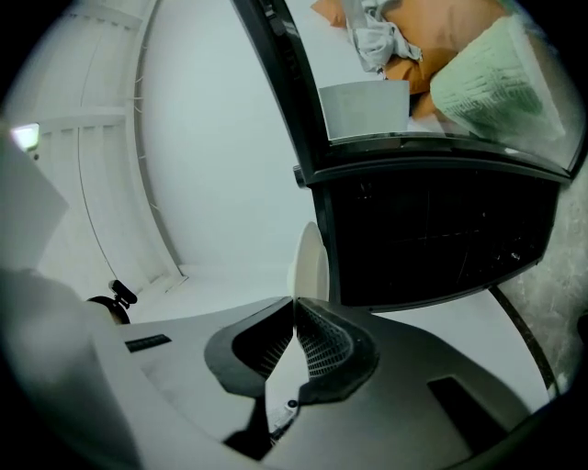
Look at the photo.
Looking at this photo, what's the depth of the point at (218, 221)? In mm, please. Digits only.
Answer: 1016
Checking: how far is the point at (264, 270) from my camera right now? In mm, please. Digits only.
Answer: 1070
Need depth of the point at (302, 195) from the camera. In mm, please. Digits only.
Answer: 787
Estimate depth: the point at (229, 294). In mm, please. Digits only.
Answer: 1006
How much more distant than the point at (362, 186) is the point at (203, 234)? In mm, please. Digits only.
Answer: 860
